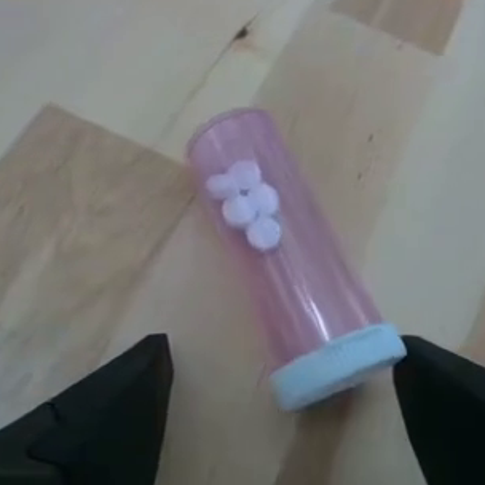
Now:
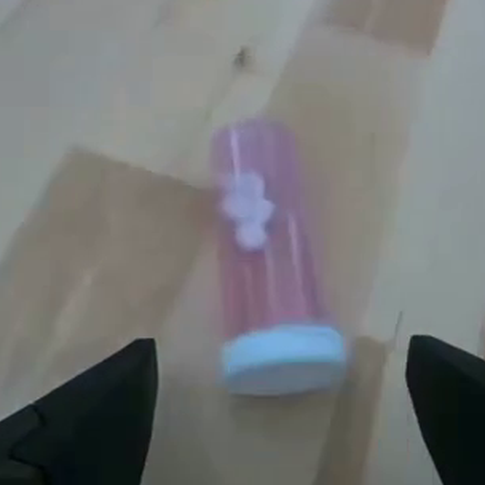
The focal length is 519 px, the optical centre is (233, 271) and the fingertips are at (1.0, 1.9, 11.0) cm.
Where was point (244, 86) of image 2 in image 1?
[241, 64]
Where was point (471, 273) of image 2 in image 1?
[459, 287]
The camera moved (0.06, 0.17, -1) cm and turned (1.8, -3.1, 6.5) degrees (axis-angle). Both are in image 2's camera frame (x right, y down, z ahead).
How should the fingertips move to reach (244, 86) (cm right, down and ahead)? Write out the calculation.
Match in image 1: (241, 64)
Lens distortion: small
Without the rotation = (241, 64) rotated by (-1.8, 3.1, -6.5) degrees = (246, 81)
Shift in y = 81 − 86 = -5 px, too small to triangulate
Depth ≈ 16.5 cm
Right of the camera = (x − centre x) × depth / focal length = (244 − 233) × 16.5 / 519 = 0.3 cm
Down from the camera = (y − centre y) × depth / focal length = (86 − 271) × 16.5 / 519 = -5.9 cm
From the fingertips = (right, down, depth) − fingertips = (0.3, -5.9, 16.5) − (1.0, 1.9, 11.0) = (-0.7, -7.8, 5.5) cm
Between the fingers? no
